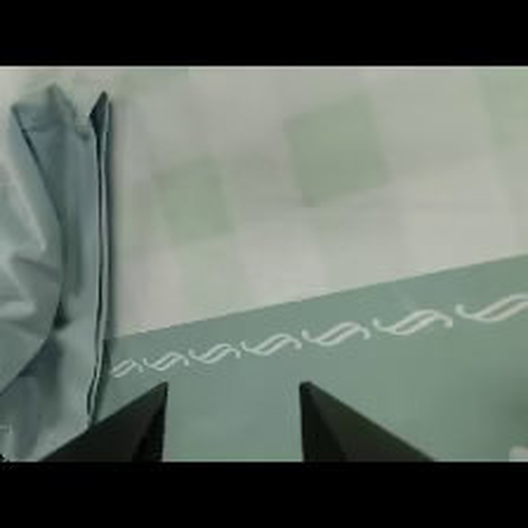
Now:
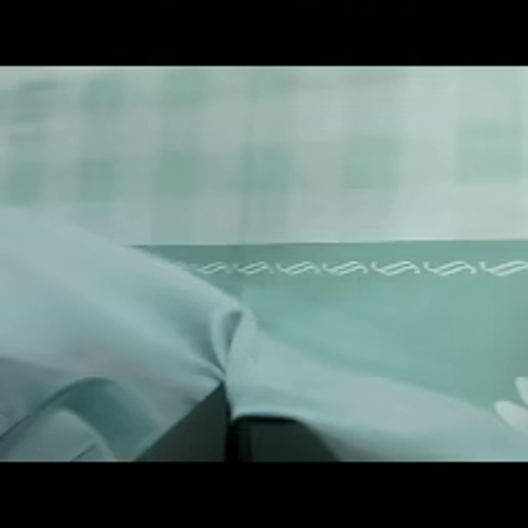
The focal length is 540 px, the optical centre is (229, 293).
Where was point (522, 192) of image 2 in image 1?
[408, 210]
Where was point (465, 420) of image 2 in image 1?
out of view
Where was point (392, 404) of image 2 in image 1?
out of view
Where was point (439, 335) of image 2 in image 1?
hidden
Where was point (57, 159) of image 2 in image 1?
out of view
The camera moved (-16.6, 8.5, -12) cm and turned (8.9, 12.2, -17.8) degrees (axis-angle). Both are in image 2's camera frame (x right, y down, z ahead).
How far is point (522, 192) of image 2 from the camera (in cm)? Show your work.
In image 1: (408, 210)
Lens distortion: small
With the camera's turn undone = (408, 210) rotated by (-8.9, -12.2, 17.8) degrees = (291, 334)
Parallax in x = 291 − 522 = -231 px
Pixels from centre = 291 − 229 = 62 px
Depth = (focal length × move right − pixels from centre × move ahead) ÷ parallax = (540 × (-16.6) − 62 × (-12)) ÷ (-231) = (-8964 − (-744)) ÷ (-231) = -8220 ÷ (-231) = 35.6 cm
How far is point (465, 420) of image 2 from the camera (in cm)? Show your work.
In image 1: out of view, so can't triangulate
Estimated depth ≈ 35.8 cm
